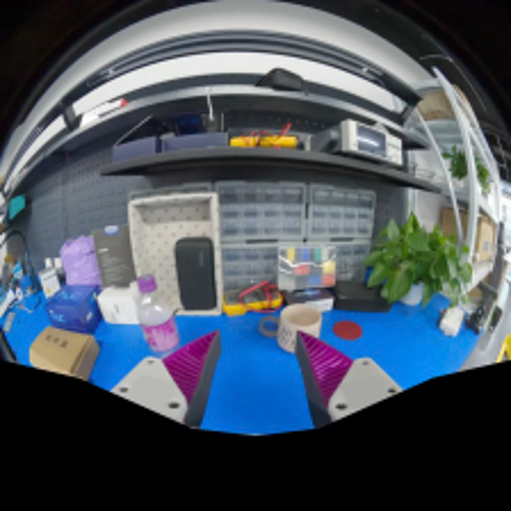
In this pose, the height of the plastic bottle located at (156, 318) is 0.24 m.
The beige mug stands 0.09 m high.
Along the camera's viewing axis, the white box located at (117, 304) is 0.46 m out.
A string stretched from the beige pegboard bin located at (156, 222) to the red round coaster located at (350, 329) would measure 0.64 m.
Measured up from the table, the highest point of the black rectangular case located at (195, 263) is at 0.22 m.
